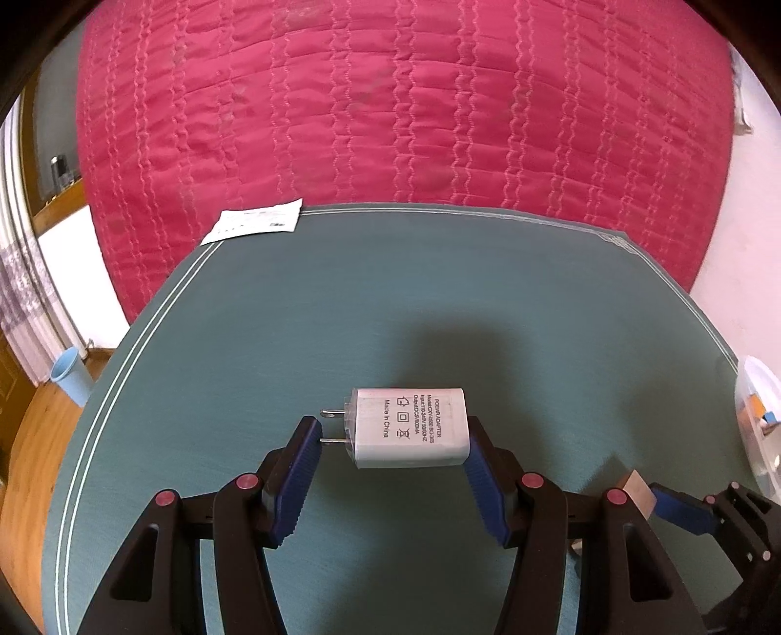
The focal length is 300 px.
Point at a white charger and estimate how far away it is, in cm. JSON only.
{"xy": [408, 428], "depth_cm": 11.0}
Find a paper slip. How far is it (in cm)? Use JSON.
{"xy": [253, 222], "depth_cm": 39.3}
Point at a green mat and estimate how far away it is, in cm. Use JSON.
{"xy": [341, 312], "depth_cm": 25.0}
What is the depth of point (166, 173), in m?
0.384
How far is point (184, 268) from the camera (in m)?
0.312
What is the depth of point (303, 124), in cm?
37.8
